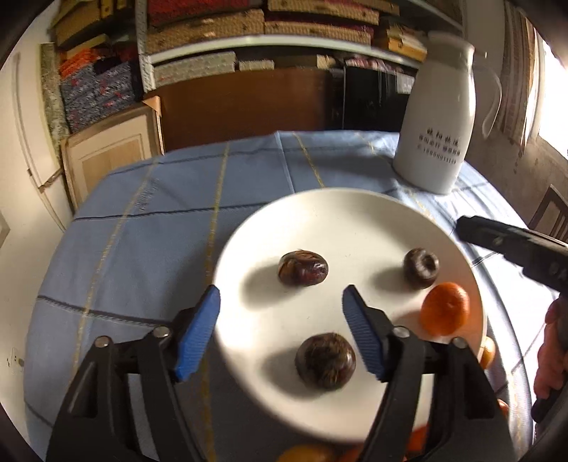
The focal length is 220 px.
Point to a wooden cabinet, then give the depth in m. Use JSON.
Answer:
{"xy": [113, 156], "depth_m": 0.778}

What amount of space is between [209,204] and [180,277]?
4.79 inches

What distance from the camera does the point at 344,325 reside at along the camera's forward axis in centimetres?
16.4

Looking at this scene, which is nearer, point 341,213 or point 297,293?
point 297,293

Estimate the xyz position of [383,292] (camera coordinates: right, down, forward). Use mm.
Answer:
(97, 55, 185)

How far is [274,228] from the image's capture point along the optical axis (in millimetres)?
223

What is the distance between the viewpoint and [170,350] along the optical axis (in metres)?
0.064

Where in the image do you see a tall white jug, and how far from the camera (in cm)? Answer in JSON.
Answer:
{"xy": [438, 117], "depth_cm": 24.3}

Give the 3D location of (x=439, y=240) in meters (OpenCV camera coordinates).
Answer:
(0.184, 0.008, 0.204)

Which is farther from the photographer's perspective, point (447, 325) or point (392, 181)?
point (392, 181)

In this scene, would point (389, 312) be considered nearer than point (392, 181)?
Yes

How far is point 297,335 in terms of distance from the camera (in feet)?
0.528

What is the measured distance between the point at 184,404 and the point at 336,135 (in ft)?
1.805

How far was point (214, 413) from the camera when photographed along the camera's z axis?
118 millimetres

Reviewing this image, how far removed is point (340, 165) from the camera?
1.220 feet

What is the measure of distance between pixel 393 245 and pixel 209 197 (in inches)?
10.01

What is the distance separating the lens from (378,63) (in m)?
0.820

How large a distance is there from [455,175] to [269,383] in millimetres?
425

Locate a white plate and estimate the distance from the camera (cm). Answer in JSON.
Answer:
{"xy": [319, 213], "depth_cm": 24.6}

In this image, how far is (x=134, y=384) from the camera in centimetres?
12.2
